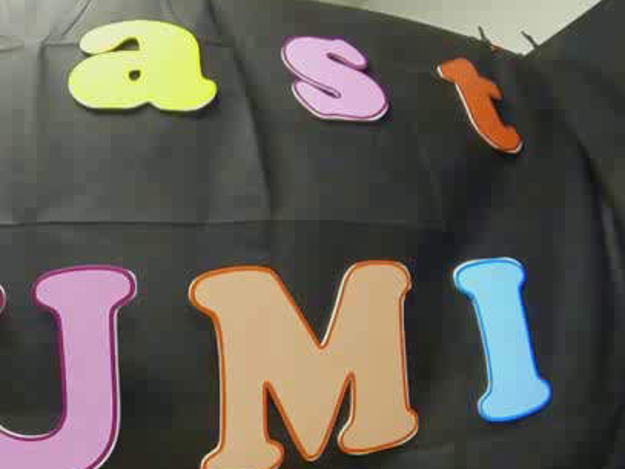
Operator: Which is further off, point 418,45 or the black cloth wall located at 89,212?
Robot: Point 418,45
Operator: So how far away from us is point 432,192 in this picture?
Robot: About 93.5 cm
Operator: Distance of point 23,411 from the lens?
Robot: About 48.1 cm
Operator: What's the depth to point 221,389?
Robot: About 58.0 cm
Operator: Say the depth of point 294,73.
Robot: About 99.2 cm
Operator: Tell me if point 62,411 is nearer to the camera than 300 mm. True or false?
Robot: False
